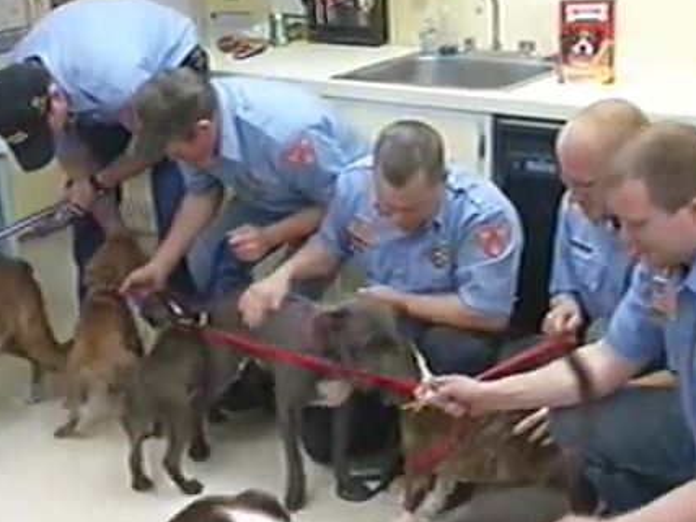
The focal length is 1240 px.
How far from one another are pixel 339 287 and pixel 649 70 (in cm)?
107

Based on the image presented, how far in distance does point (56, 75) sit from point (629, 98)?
1461mm

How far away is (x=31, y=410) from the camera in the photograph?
137 inches

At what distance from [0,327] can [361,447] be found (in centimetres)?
104

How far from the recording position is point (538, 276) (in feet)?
10.5

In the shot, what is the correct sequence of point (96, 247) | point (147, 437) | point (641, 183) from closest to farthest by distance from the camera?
point (641, 183) → point (147, 437) → point (96, 247)

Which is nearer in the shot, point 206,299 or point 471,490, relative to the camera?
point 471,490

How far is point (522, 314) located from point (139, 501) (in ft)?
3.53

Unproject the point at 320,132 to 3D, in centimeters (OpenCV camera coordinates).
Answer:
(-7, -31, 305)

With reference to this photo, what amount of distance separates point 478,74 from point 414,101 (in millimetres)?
486

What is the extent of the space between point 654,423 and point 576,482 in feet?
0.67

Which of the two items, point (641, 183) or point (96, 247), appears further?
point (96, 247)

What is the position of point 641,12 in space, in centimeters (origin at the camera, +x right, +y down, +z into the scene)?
(81, -68, 352)

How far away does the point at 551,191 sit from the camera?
312 cm

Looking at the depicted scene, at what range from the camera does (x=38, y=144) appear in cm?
313

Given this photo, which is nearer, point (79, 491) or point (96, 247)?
point (79, 491)

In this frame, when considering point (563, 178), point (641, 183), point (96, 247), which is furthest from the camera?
point (96, 247)

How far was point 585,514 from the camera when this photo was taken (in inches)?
93.4

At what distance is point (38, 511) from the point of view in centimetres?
294

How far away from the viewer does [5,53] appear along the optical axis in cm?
455

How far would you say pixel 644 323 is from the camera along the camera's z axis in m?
2.17

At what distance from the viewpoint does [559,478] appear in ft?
8.07

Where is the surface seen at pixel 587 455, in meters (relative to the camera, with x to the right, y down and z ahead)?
(0.48, 0.39, 2.50)
